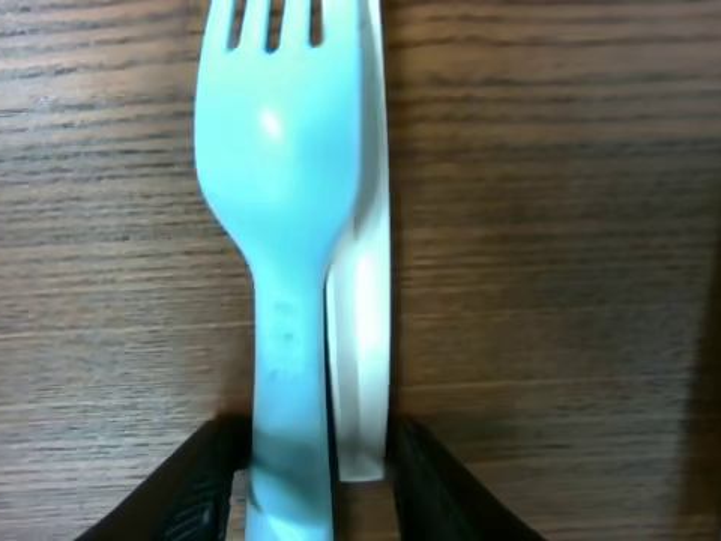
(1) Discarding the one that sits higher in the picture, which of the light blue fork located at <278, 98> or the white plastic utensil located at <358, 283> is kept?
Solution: the white plastic utensil
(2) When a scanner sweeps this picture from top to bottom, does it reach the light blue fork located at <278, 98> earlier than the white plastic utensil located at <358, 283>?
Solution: yes
